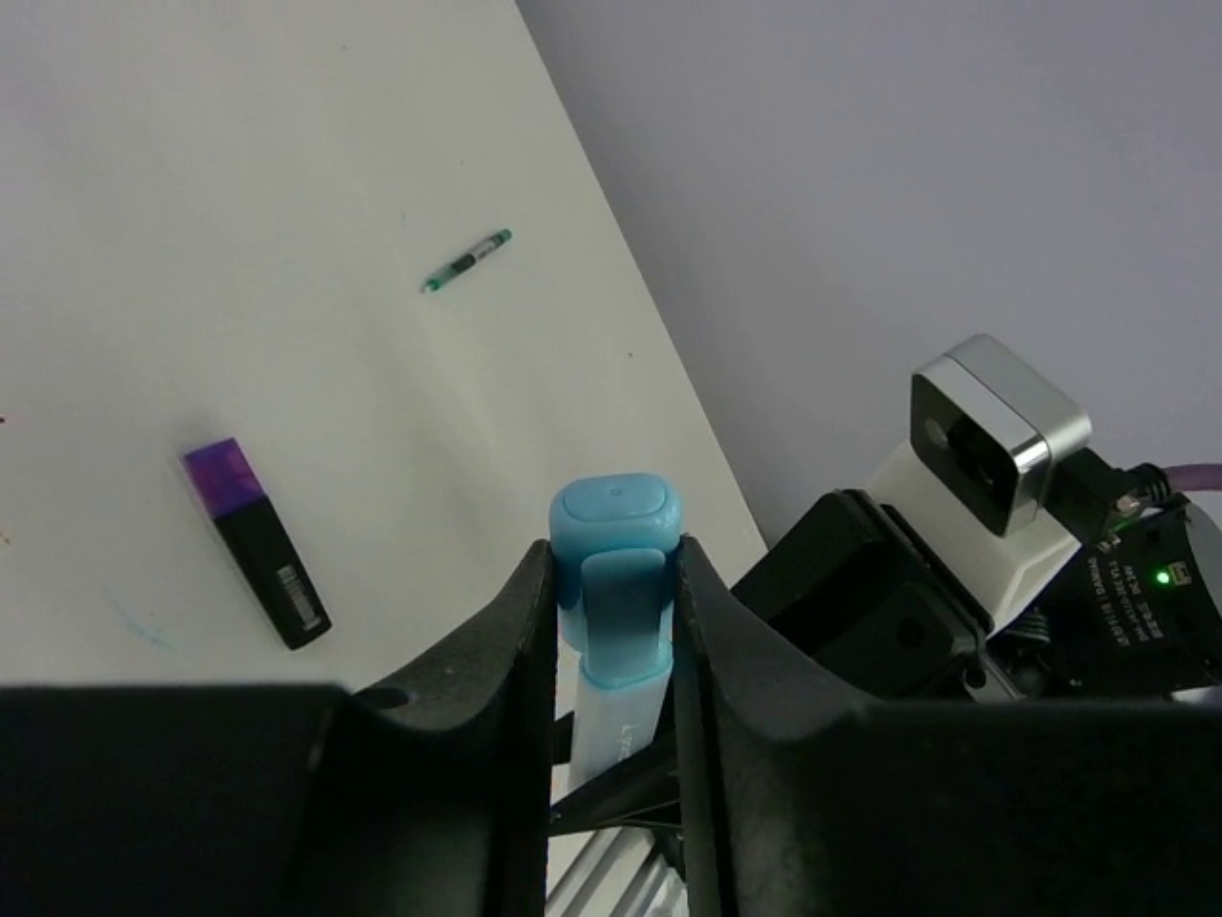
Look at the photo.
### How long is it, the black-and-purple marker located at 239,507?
0.104 m

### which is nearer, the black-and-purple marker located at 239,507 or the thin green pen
the black-and-purple marker

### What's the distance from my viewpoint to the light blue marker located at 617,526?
0.136 m

